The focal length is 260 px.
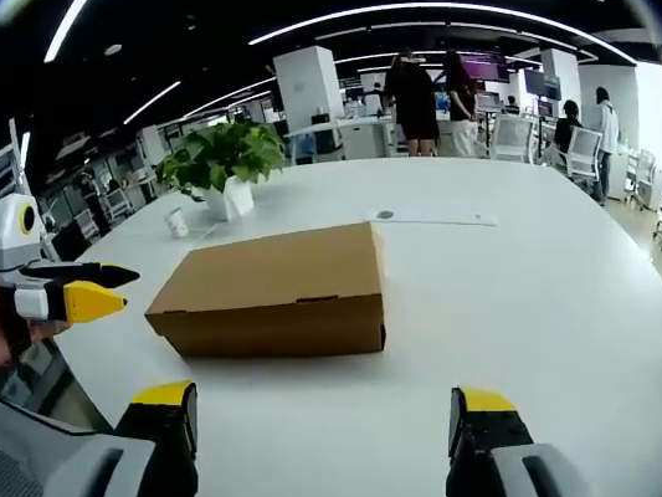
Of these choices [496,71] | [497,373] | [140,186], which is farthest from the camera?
[140,186]

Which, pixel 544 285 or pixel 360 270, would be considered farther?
pixel 544 285

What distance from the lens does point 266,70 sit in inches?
193.02

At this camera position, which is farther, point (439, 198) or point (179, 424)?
point (439, 198)

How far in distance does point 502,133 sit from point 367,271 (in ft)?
8.10

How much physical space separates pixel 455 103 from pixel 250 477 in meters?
2.96

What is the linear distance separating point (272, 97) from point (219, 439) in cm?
631.8

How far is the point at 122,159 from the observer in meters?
4.40

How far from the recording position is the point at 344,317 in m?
0.25

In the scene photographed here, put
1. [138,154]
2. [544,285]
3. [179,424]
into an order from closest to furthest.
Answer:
[179,424] < [544,285] < [138,154]

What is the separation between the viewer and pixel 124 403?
0.788ft

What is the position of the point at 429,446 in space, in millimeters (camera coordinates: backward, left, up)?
(-173, -90, -174)

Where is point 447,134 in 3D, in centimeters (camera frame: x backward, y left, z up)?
(-246.6, -126.5, 124.7)

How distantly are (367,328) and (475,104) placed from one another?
2899 mm

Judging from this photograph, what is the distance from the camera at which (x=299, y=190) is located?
86.4 centimetres

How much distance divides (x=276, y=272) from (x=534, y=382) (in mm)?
319

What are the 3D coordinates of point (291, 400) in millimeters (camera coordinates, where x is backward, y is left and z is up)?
(-243, 41, -161)

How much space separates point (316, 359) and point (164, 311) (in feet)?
0.64

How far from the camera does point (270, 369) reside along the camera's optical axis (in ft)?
0.93

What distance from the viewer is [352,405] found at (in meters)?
0.23

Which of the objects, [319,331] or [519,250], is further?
[519,250]

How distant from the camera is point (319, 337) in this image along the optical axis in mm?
269

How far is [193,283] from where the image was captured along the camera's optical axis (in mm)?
307
